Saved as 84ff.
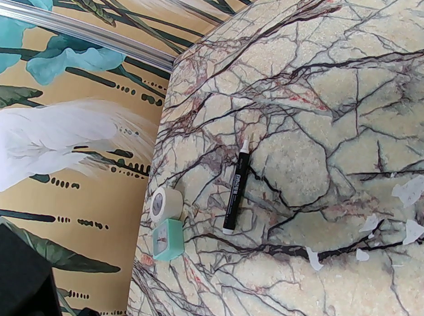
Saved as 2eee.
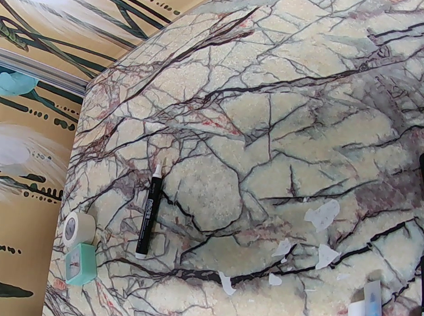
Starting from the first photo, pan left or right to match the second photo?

right

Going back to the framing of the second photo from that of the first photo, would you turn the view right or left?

right

